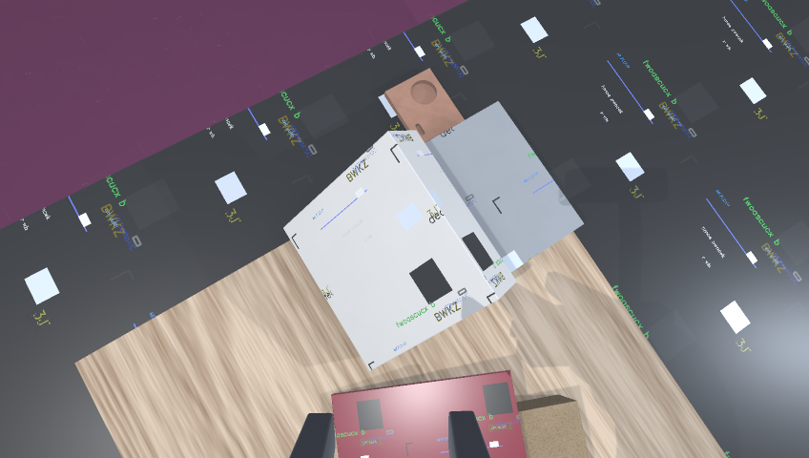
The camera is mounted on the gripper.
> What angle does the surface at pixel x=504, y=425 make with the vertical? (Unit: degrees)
74°.
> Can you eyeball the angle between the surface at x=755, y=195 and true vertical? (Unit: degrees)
90°.
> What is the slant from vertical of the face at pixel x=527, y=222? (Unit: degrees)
90°.
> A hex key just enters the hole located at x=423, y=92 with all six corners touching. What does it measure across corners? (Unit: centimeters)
2.5cm.
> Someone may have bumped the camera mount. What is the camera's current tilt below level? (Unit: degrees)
77°.
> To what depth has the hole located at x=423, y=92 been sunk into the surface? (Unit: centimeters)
0.6cm.
